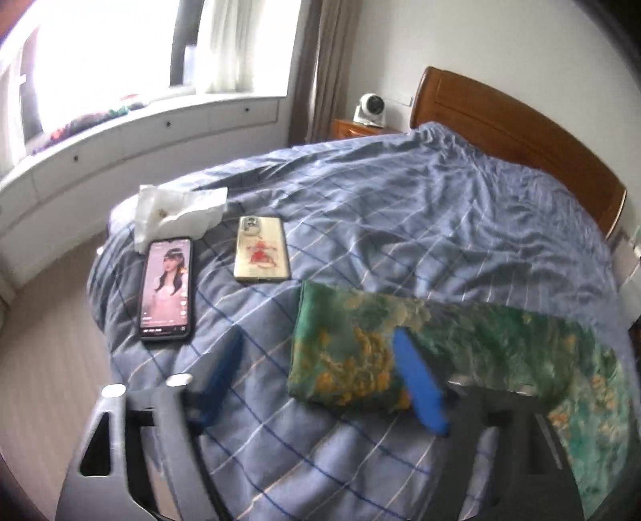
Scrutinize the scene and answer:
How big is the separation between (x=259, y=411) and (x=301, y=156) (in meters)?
0.630

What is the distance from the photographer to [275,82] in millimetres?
1732

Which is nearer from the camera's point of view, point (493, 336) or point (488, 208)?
point (493, 336)

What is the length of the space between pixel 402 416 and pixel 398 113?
2225 millimetres

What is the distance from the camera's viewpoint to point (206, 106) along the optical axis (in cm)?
129.4

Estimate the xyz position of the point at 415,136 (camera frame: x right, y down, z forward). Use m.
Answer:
(0.532, -0.706, 1.149)

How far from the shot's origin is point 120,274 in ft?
0.876

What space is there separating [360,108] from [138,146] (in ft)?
5.541

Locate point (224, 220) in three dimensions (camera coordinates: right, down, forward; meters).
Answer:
(-0.160, -0.077, 0.395)

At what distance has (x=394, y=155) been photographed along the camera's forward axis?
81.4 cm

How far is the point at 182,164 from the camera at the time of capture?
1.395 m

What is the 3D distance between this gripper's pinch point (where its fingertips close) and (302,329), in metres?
0.106

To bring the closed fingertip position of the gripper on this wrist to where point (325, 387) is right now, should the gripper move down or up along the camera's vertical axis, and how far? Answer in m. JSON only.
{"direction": "down", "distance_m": 0.069}

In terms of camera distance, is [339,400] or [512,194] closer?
[339,400]

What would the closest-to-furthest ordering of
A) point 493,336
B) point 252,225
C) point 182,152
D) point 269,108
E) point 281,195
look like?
point 493,336 < point 252,225 < point 281,195 < point 182,152 < point 269,108

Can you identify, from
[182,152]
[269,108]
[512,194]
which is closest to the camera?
[512,194]

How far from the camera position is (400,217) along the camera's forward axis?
48.4 centimetres

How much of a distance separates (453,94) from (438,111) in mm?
200

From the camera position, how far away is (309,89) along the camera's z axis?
1.733 meters

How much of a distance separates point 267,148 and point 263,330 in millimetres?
2001

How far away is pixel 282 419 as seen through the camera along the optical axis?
0.193m

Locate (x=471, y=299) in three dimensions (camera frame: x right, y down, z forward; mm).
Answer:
(246, 55, 339)

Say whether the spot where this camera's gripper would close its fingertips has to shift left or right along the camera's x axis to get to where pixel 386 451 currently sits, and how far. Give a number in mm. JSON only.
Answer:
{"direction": "right", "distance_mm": 65}

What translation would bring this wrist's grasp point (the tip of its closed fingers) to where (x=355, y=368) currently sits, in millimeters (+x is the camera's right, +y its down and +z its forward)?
(34, 58, 77)

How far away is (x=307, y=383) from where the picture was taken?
0.637ft

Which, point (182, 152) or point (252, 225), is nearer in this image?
point (252, 225)

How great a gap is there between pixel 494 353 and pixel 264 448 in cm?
27.6
